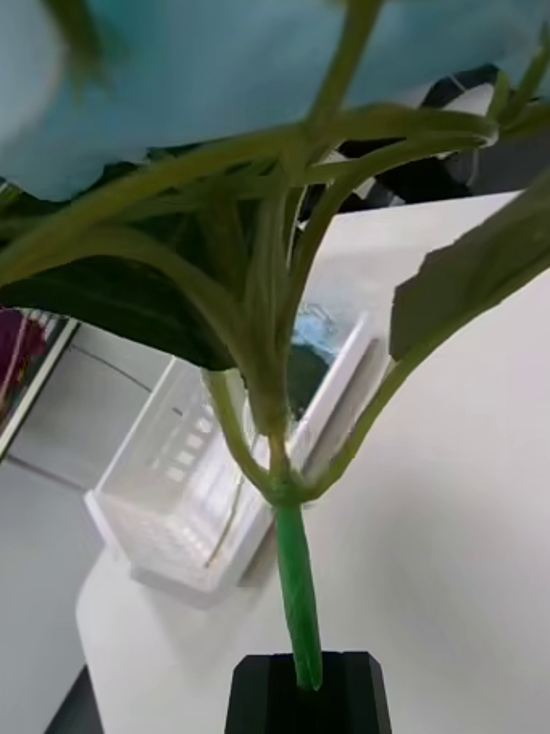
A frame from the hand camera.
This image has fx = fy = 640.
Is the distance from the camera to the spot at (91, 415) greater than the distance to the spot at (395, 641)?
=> yes
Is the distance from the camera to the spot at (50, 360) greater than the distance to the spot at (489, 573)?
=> yes
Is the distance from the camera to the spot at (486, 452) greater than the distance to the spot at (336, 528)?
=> no
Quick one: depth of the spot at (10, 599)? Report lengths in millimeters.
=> 2318
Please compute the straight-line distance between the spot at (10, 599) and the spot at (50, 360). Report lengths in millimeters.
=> 921
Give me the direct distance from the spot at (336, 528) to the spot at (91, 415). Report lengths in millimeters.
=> 1849
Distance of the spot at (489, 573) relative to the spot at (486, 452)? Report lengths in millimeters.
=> 96
